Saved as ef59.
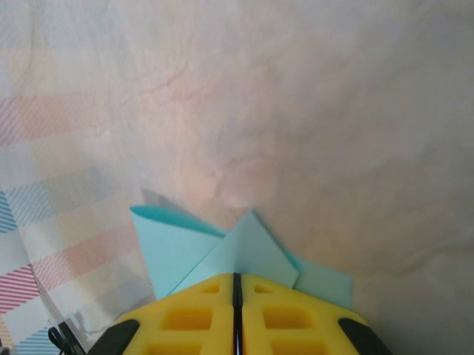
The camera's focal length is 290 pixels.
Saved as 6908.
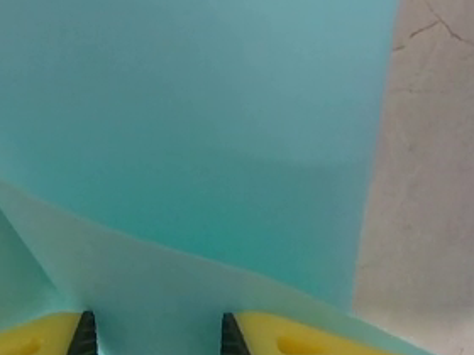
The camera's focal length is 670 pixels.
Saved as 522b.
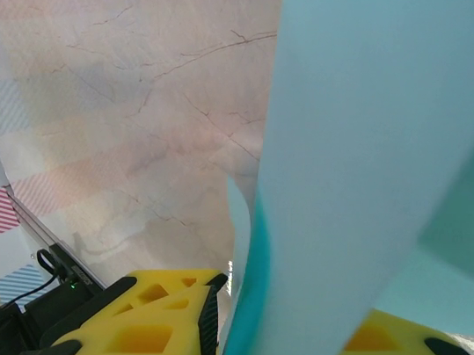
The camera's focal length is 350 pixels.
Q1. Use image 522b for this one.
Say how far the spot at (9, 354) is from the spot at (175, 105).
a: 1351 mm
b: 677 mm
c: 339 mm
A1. c

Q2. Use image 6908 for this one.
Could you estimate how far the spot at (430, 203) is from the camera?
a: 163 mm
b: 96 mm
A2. a

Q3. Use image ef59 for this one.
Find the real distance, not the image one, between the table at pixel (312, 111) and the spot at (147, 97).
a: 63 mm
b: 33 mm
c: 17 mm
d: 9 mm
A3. a

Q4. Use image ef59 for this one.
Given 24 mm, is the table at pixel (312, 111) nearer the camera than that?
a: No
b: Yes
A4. a

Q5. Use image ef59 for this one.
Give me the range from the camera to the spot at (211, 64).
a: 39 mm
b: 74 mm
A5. b

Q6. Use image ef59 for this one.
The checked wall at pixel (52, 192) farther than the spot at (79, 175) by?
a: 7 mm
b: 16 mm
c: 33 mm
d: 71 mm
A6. d

